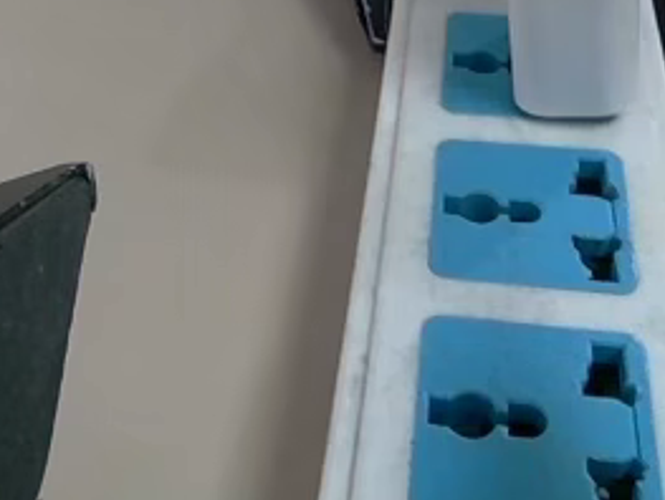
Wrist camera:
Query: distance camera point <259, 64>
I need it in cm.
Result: roughly 25.2 cm
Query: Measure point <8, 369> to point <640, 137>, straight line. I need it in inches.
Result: roughly 5.4 in
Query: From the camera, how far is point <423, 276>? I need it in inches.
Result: roughly 6.4 in
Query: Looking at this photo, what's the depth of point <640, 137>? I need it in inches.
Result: roughly 7.3 in
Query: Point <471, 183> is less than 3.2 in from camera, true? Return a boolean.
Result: false
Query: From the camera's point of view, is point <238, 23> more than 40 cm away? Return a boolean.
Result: false
